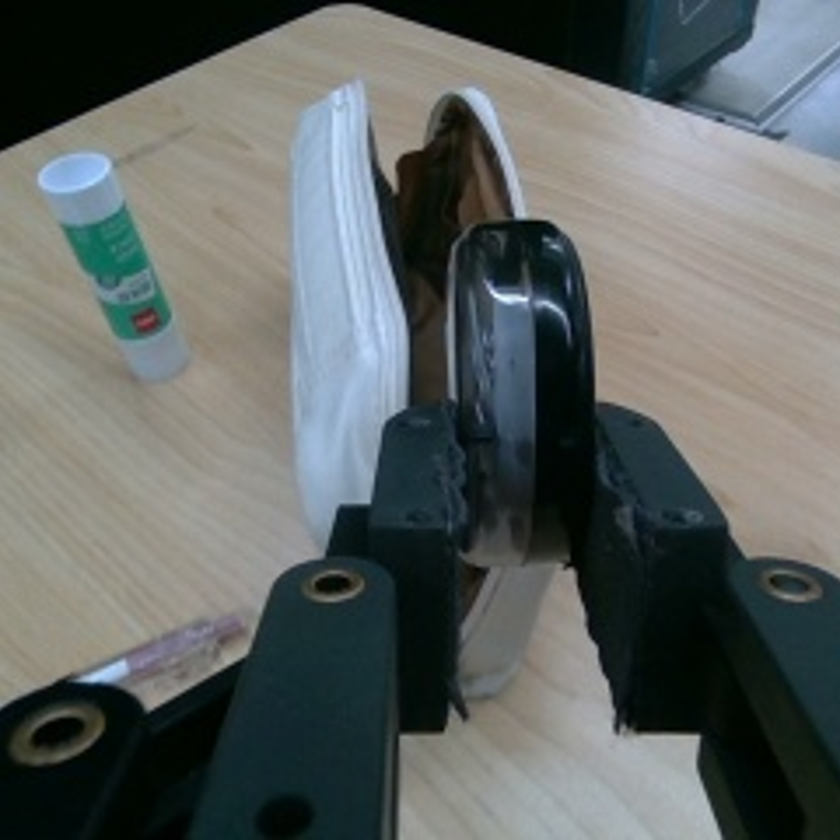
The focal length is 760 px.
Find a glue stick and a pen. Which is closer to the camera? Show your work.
Glue stick: pixel (75, 180), depth ≈ 26.5 cm
Pen: pixel (162, 663), depth ≈ 23.9 cm
Compare the depths: 23.9 < 26.5
Closer to the camera: pen
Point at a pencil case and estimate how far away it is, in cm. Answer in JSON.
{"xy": [376, 232], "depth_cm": 20.4}
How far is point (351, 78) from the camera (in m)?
0.511
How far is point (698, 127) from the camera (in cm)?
45.0
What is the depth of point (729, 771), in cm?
6.9
